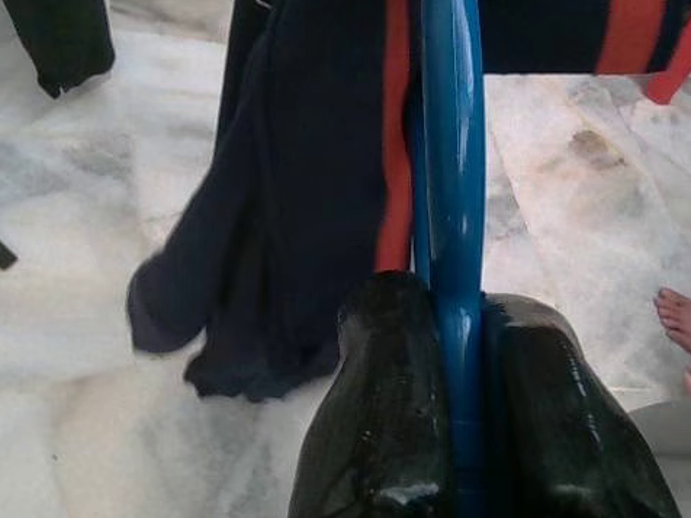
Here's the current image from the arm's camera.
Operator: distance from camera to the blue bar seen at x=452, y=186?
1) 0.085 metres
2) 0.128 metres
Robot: 1) 0.085 metres
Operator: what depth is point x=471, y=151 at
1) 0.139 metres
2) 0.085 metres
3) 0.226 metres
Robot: 2) 0.085 metres
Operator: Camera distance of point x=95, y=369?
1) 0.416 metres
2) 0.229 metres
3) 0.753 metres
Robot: 3) 0.753 metres
